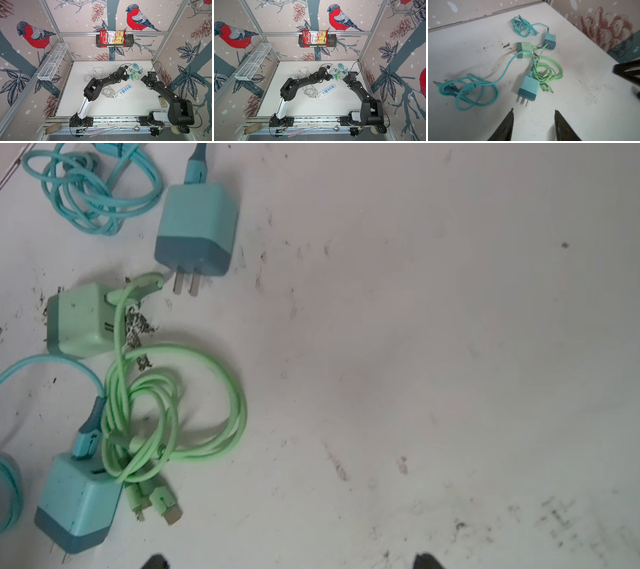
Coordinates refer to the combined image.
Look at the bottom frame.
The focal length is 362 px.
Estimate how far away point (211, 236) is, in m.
0.208
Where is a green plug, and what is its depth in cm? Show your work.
Location: (82, 319)
Edge pixels: (79, 286), (81, 358)
Size in pixels = √((81 - 79)² + (358 - 286)²) = 72 px
Real size ≈ 4.6 cm
Depth = focal length × real size / size in pixels = 362 × 4.6 / 72 = 23.1 cm
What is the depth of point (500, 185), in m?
0.180
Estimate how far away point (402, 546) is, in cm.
17.3
